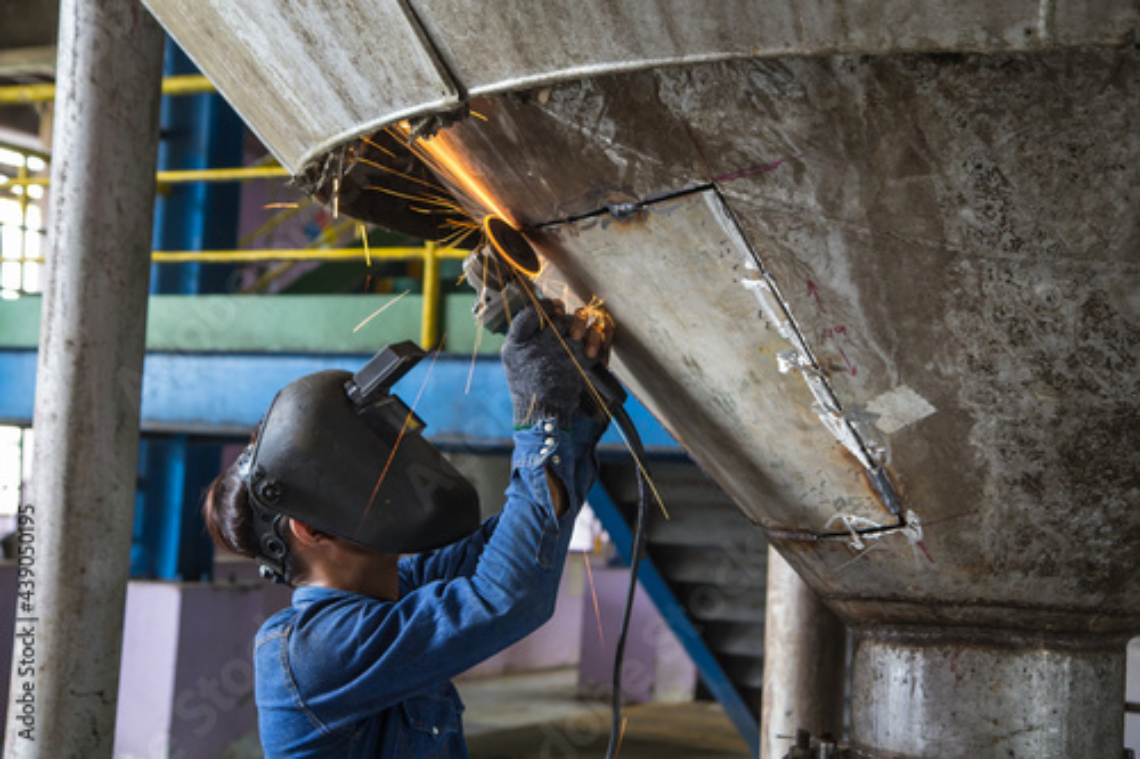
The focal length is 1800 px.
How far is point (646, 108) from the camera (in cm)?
191.7
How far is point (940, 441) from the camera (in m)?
2.09
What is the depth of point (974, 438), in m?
2.08
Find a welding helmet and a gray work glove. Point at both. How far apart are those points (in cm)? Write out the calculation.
Welding helmet: pixel (354, 466), depth ~ 237.9 cm
Gray work glove: pixel (543, 365), depth ~ 221.8 cm
Gap across the image ~ 28.4 cm
Depth gap = 237.9 - 221.8 = 16.1 cm
Straight-line distance = sqrt(gap across the image**2 + depth gap**2) = sqrt(28.4**2 + 16.1**2) = 32.6 cm
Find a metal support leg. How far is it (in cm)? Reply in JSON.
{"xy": [986, 694], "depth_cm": 234.4}
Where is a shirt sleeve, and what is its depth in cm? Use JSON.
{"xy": [452, 609], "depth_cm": 224.6}
